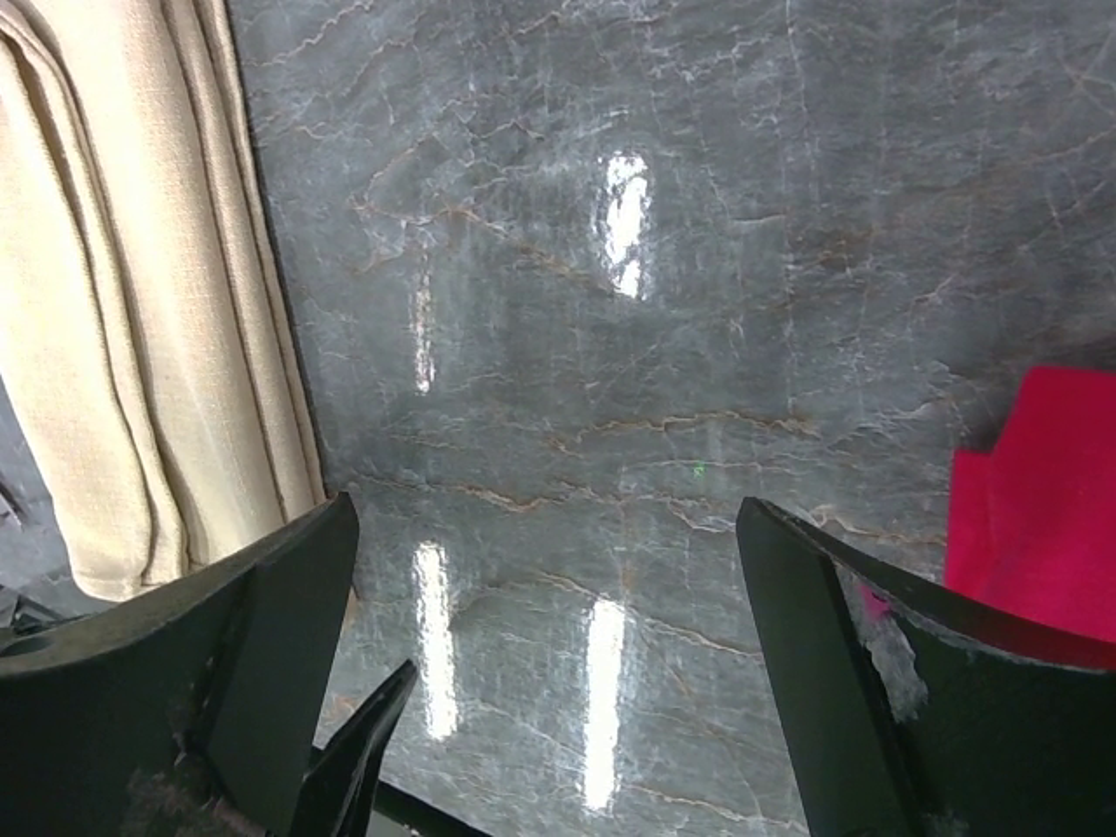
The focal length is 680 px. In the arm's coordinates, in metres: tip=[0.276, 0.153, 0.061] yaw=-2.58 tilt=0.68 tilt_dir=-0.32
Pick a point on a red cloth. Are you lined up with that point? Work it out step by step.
Red cloth: at (1033, 522)
Going straight down, the gripper lands at: (628, 438)
Offset right in the picture ≈ 0.091 m
Offset up in the picture ≈ 0.008 m (measured in the arm's xy plane; from this camera angle, the point appears below the landing spot)
Picture right, in the arm's axes = (cos(yaw), sin(yaw)) = (cos(-2.58), sin(-2.58)) = (-0.846, -0.533)
Picture up, in the arm's axes = (-sin(yaw), cos(yaw)) = (0.533, -0.846)
Move = offset right × picture right + offset up × picture up = 0.091 × (-0.846, -0.533) + 0.008 × (0.533, -0.846) = (-0.073, -0.055) m
New position = tip + move = (0.276, 0.153) + (-0.073, -0.055) = (0.203, 0.098) m
Distance to move = √((-0.073)² + (-0.055)²) = 0.091 m
Lined up (within 0.02 m)? 0.091 ≥ 0.02, so no
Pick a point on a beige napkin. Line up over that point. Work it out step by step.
Beige napkin: at (149, 370)
Going straight down, the gripper lands at: (628, 438)
Offset right in the picture ≈ -0.198 m
Offset up in the picture ≈ -0.003 m
Picture right, in the arm's axes = (cos(yaw), sin(yaw)) = (cos(-2.58), sin(-2.58)) = (-0.846, -0.533)
Picture up, in the arm's axes = (-sin(yaw), cos(yaw)) = (0.533, -0.846)
Move = offset right × picture right + offset up × picture up = -0.198 × (-0.846, -0.533) + (-0.003) × (0.533, -0.846) = (0.166, 0.108) m
New position = tip + move = (0.276, 0.153) + (0.166, 0.108) = (0.442, 0.261) m
Distance to move = √(0.166² + 0.108²) = 0.198 m
Lined up already (within 0.02 m)? 0.198 ≥ 0.02, so no
